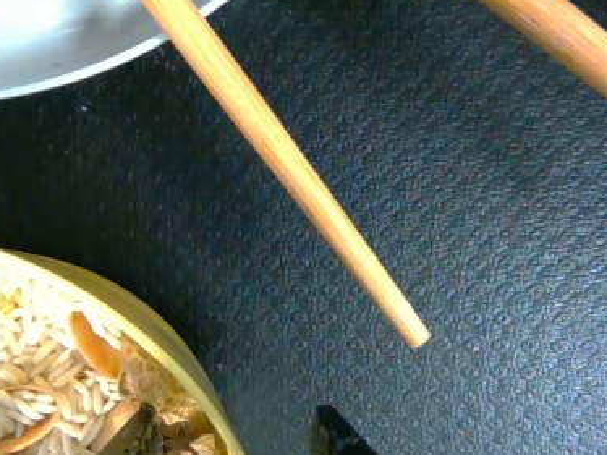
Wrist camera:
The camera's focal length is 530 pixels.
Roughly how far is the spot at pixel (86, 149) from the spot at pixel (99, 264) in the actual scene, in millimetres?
That's roughly 27mm.
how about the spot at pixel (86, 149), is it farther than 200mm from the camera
no
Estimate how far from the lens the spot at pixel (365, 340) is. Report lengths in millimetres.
Its depth is about 127mm.
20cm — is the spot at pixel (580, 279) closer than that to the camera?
yes
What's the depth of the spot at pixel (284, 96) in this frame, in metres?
About 0.119m.
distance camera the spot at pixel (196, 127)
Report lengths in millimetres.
The depth is 118mm.
